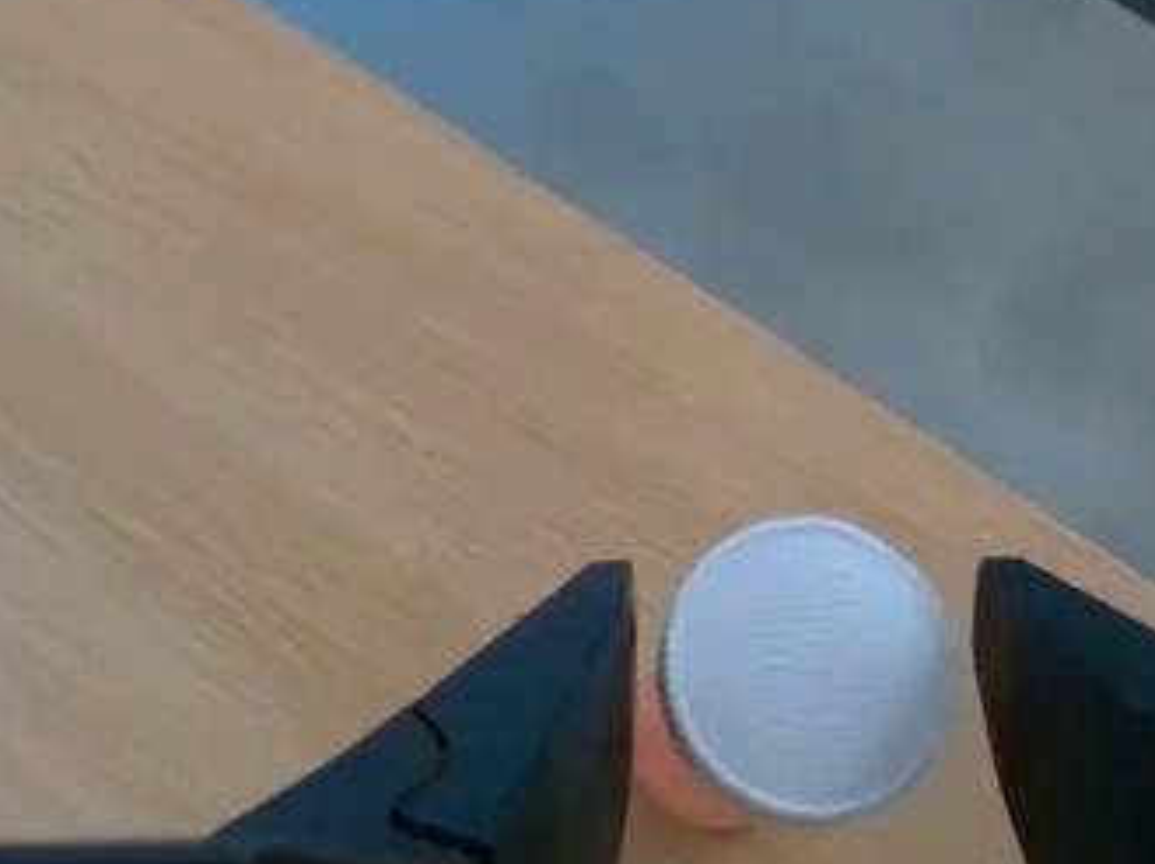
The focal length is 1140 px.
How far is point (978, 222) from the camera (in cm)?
139.5
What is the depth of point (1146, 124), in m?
1.51
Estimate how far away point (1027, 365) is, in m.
1.32
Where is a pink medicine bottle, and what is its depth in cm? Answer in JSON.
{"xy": [799, 669], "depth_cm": 9.6}
